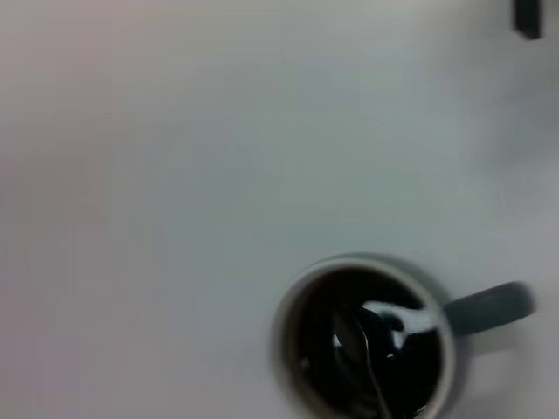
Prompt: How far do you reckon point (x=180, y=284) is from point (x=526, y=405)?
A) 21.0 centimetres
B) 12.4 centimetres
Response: A

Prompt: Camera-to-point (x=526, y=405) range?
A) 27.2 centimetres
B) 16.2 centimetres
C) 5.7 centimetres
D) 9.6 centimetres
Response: A

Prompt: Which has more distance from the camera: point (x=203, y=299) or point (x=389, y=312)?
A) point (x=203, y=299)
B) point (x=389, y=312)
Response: A

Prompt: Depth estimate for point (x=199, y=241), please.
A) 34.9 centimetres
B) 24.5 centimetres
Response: A

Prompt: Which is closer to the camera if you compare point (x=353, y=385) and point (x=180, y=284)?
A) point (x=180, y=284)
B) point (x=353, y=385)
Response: B

